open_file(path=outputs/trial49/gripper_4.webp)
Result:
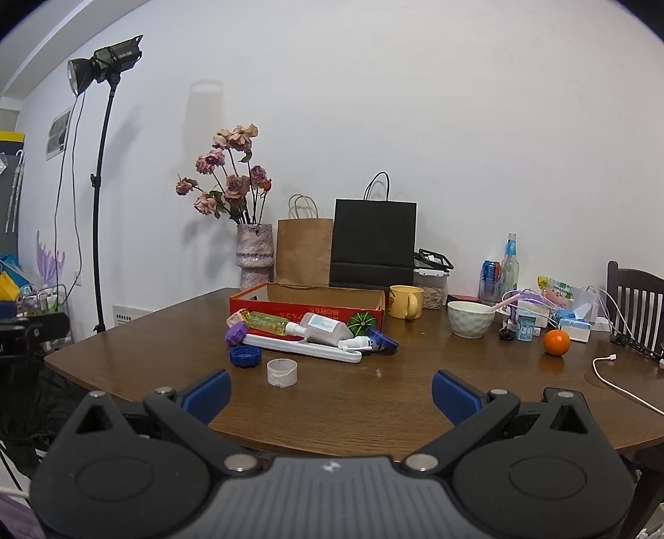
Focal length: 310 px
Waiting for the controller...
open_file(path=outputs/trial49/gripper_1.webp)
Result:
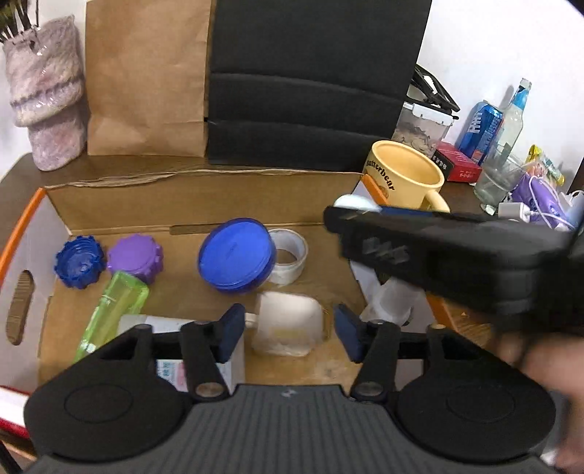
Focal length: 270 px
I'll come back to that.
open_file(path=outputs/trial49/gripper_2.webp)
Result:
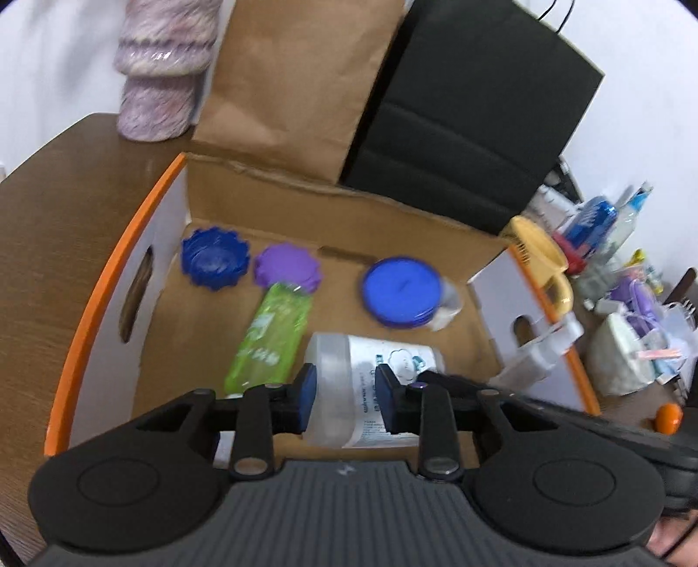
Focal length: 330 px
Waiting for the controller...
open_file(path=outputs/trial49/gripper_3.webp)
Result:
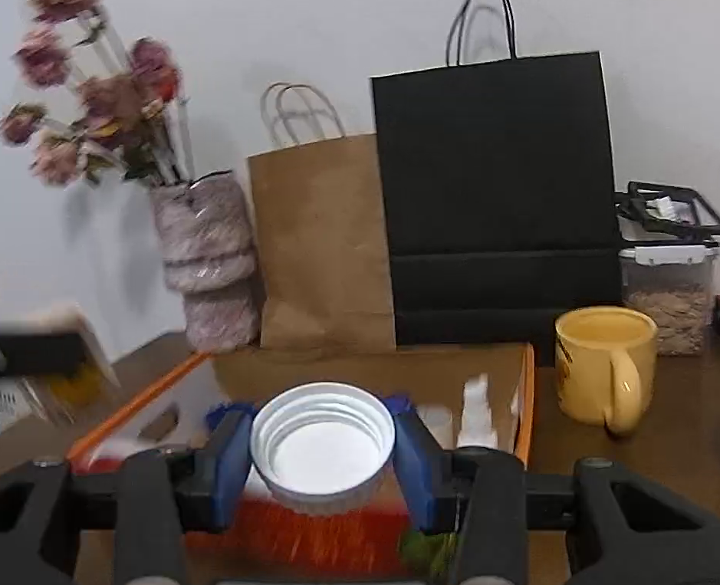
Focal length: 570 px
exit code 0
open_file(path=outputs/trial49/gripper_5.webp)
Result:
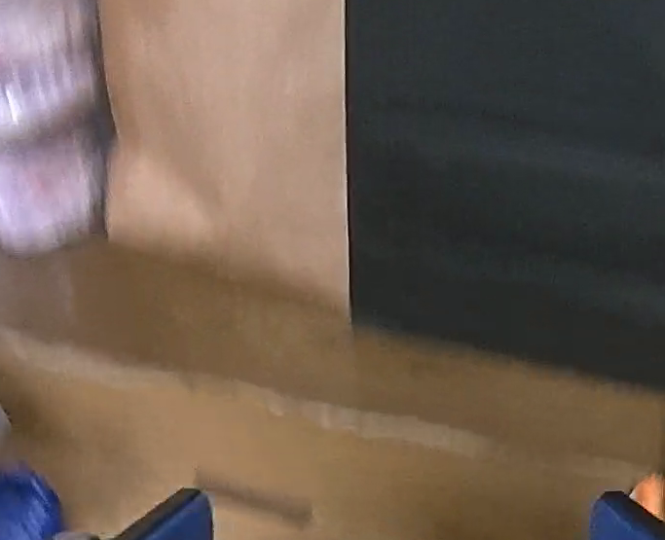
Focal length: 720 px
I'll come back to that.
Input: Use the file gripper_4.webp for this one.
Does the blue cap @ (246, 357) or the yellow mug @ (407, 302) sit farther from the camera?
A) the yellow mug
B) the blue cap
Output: A) the yellow mug
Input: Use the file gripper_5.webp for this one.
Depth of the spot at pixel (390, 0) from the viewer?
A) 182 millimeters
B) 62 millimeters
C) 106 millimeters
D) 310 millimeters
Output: D) 310 millimeters
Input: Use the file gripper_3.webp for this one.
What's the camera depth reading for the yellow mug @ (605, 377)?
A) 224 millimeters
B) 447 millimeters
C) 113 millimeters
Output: B) 447 millimeters
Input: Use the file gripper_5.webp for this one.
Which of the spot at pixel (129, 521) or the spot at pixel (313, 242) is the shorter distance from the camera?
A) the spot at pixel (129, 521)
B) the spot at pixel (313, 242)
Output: A) the spot at pixel (129, 521)
